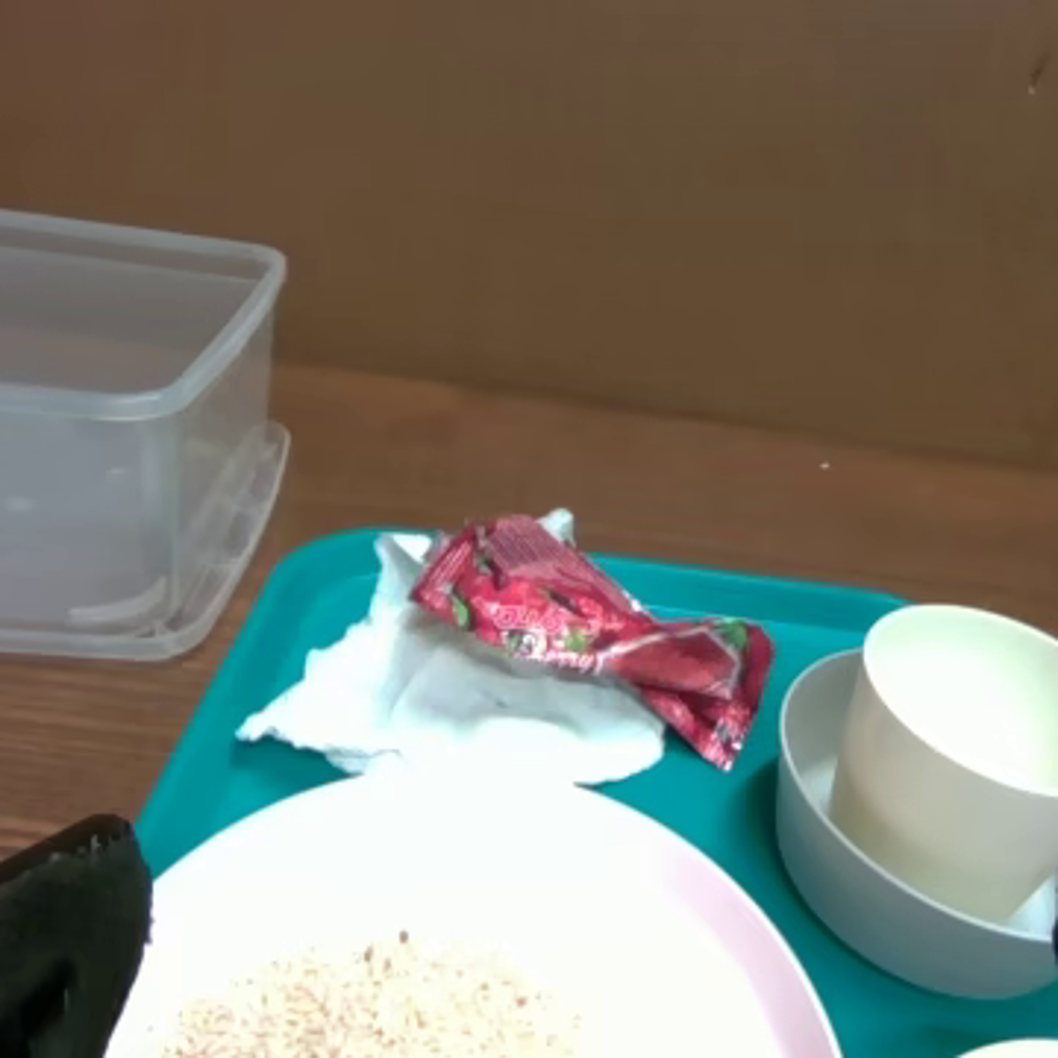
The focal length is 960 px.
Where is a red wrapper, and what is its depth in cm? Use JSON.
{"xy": [509, 583], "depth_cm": 33.2}
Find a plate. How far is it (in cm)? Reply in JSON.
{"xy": [524, 868], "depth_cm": 28.4}
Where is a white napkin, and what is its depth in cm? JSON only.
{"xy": [412, 695], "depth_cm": 33.4}
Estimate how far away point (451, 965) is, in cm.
25.5
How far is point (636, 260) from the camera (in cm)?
56.8
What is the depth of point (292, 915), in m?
0.255
